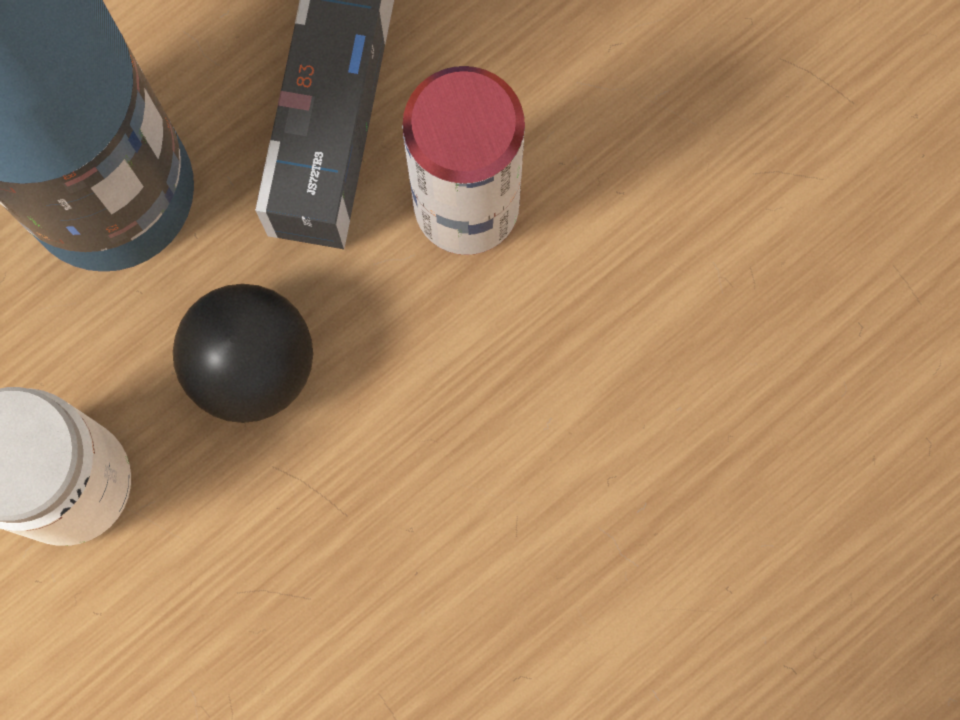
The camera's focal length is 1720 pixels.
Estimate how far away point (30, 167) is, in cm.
69.6
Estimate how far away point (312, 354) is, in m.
0.826
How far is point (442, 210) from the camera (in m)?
0.791
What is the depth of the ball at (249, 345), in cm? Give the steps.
Real span ~ 6.5 cm
Opposite edges: (194, 402), (291, 304)
Span in the image = sqrt((291 - 194)**2 + (402 - 304)**2) = 138 px
Distance = focal length * real span / span in the image = 1720 * 6.5 / 138 = 81.0 cm
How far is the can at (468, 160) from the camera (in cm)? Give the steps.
Real span ~ 5.0 cm
Opposite edges: (407, 160), (522, 160)
Span in the image = 522 - 407 = 115 px
Distance = focal length * real span / span in the image = 1720 * 5.0 / 115 = 74.8 cm
